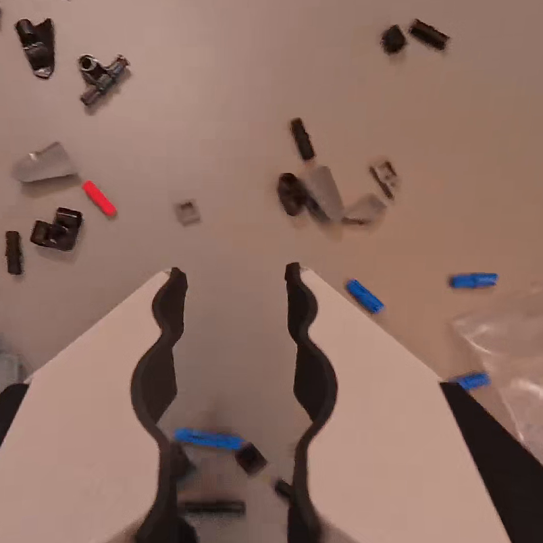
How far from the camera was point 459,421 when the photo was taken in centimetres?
8.6

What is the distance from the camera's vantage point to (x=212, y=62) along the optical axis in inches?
8.97

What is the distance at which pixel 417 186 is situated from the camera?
0.730ft

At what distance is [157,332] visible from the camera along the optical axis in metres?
0.10

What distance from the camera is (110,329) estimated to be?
0.342 feet

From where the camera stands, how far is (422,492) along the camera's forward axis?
0.239 feet

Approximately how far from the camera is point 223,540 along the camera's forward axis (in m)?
0.19
